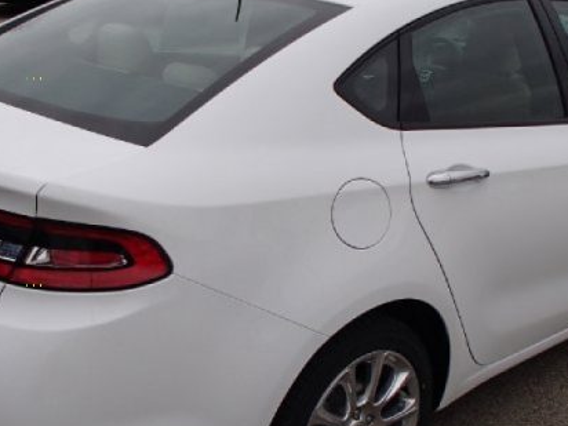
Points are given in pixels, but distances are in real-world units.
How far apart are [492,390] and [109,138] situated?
2032 millimetres

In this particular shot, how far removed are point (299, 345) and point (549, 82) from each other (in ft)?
5.04

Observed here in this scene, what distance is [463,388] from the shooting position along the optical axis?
9.73ft

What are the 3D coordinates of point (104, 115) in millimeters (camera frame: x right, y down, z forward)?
(-476, -259, 2421)

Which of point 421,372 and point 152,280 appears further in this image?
point 421,372

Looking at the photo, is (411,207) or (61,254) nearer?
(61,254)

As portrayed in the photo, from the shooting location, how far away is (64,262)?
204cm

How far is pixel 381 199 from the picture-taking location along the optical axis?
247 centimetres

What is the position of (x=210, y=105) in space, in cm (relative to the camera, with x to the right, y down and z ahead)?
(-19, -28, 234)

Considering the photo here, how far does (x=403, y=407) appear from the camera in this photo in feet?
8.94

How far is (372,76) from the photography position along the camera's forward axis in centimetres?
264

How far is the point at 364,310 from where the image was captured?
7.87ft

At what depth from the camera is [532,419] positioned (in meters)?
3.37

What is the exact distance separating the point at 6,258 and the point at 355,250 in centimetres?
87

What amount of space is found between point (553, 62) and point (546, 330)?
96 cm

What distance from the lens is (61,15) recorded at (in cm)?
327

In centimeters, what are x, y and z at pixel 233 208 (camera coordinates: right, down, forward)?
(-12, -1, 217)

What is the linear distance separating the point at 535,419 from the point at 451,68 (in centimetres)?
138

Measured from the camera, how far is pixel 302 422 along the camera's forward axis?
7.79 feet

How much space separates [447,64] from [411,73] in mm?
206
